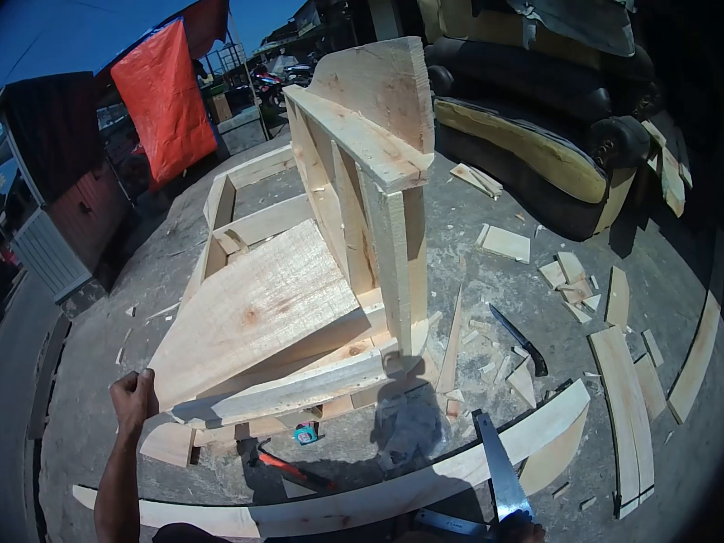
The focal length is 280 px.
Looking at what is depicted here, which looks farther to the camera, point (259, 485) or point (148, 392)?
point (259, 485)

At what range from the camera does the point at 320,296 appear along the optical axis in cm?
39.9

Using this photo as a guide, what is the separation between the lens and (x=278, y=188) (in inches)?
64.88

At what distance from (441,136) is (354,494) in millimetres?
1735

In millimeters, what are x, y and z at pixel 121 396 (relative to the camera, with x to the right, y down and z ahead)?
(-391, 208, 291)

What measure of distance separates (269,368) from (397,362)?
11.91 inches

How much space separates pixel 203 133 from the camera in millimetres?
2039

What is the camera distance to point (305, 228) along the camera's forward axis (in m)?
0.392

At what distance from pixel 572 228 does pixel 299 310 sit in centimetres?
113.7

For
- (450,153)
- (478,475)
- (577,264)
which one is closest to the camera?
(478,475)

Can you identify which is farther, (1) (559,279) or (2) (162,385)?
(1) (559,279)

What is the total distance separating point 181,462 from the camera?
1.790 ft

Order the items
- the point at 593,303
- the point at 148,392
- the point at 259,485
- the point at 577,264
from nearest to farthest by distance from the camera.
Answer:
the point at 148,392 → the point at 259,485 → the point at 593,303 → the point at 577,264

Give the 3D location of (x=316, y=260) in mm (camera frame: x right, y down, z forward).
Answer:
(-65, -16, 397)

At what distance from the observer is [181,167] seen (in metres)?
2.045

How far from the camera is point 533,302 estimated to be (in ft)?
2.627

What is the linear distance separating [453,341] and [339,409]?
375 mm

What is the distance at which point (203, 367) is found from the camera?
36.4 cm

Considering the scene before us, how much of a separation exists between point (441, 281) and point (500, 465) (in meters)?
0.621

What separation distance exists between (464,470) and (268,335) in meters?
0.543

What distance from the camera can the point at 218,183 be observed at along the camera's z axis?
1574 millimetres

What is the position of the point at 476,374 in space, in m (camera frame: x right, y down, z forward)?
(0.322, 0.281, 0.686)
